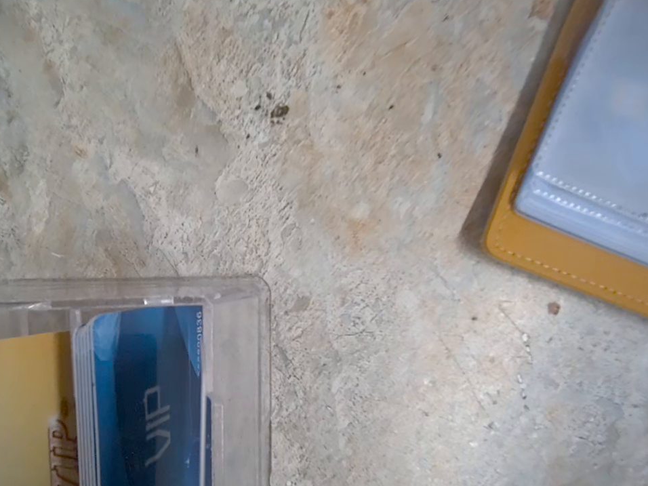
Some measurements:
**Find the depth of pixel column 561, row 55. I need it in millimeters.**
That's 173 millimeters.

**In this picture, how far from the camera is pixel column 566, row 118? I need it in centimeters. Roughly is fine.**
Roughly 16 centimeters from the viewpoint.

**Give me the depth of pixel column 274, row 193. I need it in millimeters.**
The depth is 159 millimeters.

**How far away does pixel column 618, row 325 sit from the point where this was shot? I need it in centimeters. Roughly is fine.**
Roughly 18 centimeters.

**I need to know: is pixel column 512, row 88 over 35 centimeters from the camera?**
No.

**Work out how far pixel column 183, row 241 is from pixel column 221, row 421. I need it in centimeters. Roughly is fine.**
~6 centimeters

